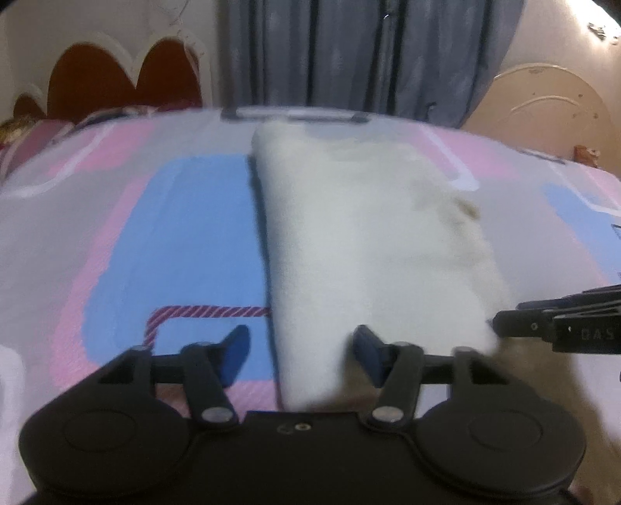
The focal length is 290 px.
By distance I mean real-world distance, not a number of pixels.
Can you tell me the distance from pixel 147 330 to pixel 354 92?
4.382ft

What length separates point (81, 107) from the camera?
99.0 cm

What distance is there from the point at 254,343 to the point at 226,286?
1.93 inches

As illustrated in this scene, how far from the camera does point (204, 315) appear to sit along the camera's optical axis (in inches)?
7.12

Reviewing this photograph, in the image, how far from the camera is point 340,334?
6.07 inches

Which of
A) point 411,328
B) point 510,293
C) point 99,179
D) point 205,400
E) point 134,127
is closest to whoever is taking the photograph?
point 205,400

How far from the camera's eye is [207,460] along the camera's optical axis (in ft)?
0.148

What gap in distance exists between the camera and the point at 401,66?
100.2 cm

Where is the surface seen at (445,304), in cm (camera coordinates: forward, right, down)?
(17.1, 9.3, 2.6)

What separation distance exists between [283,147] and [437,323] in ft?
0.639

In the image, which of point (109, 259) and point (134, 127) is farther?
point (134, 127)

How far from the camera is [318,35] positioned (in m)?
0.919

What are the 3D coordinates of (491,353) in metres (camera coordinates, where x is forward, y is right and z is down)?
(0.155, 0.126, 0.059)

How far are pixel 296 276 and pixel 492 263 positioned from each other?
0.514 feet

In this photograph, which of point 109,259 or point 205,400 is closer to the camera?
point 205,400

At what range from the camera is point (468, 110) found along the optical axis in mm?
1077

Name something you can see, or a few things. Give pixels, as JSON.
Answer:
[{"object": "cream footboard", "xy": [543, 101]}]

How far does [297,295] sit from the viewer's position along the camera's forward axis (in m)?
0.166
